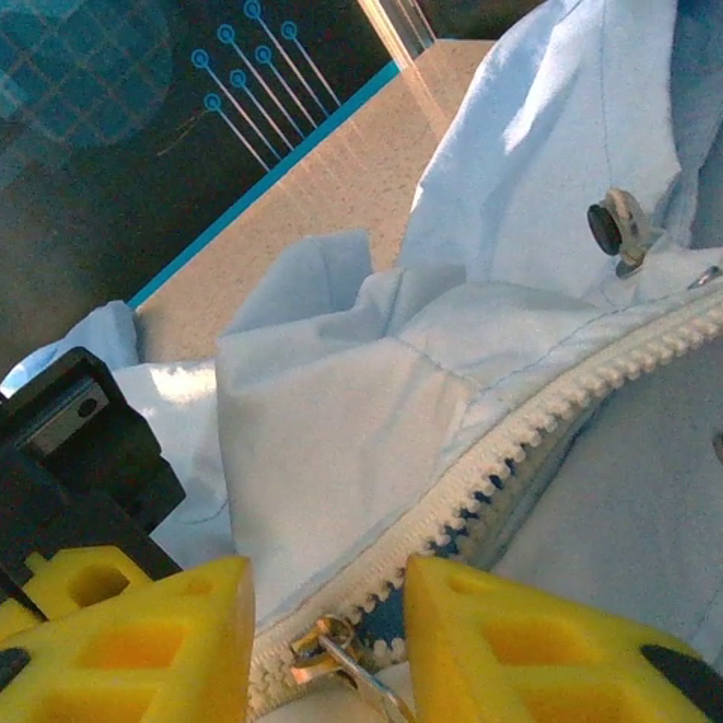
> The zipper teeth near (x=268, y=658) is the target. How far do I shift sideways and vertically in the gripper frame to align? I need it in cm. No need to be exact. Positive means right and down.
(-1, 3)
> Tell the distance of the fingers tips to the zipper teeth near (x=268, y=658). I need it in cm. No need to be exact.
3
